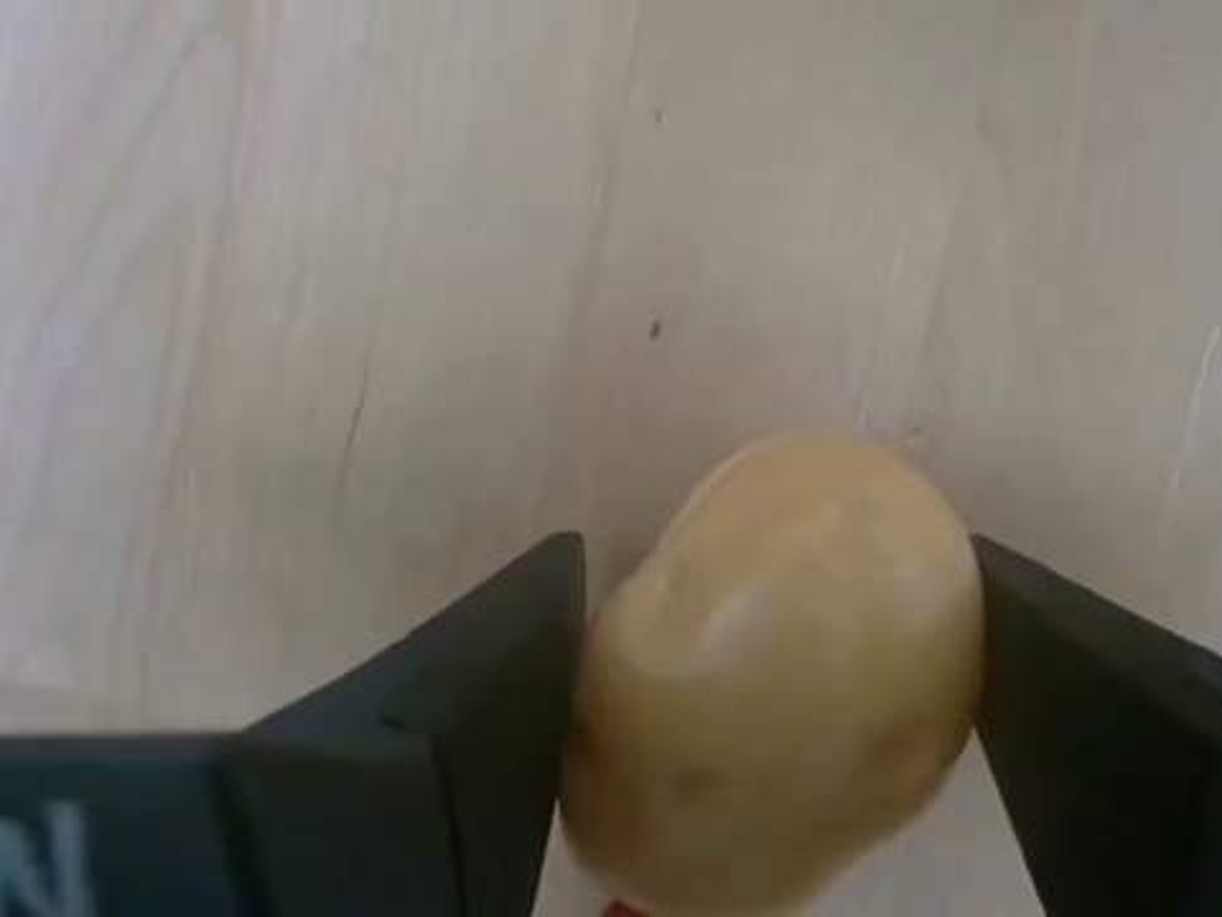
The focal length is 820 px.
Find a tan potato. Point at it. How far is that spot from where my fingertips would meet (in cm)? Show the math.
Where the fingertips would meet: at (767, 594), depth ≈ 10.9 cm
Tan potato: at (782, 673), depth ≈ 8.2 cm
Ahead = object depth - fingertip depth = 8.2 - 10.9 = -2.7 cm
Right of the fingertips ≈ -0.1 cm
Down from the fingertips ≈ 0.3 cm
Total distance = sqrt(ahead^2 + right^2 + down^2) = sqrt((-2.7)^2 + (-0.1)^2 + 0.3^2) = 2.7 cm
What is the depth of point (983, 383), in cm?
11.2
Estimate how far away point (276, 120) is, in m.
0.110
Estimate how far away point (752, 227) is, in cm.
11.1
